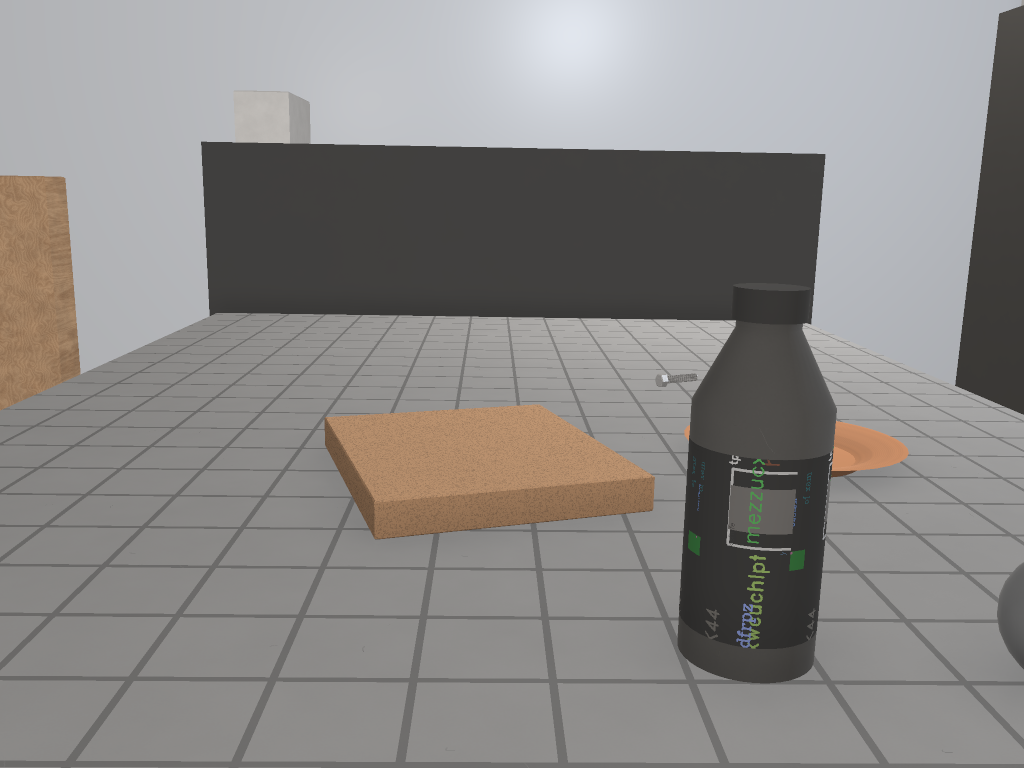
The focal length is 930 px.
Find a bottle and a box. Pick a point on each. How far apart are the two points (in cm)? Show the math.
Bottle: at (757, 495), depth: about 35.8 cm
Box: at (479, 470), depth: about 57.2 cm
Difference in the image plane: about 11.5 cm
Depth difference = 57.2 - 35.8 = 21.4 cm
Straight-line distance = sqrt(difference in the image plane^2 + depth difference^2) = sqrt(11.5^2 + 21.4^2) = 24.3 cm
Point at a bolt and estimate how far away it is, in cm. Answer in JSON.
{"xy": [674, 379], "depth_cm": 94.4}
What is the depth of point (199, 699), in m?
0.354
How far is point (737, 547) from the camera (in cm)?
36.5
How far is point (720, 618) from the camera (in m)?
0.374
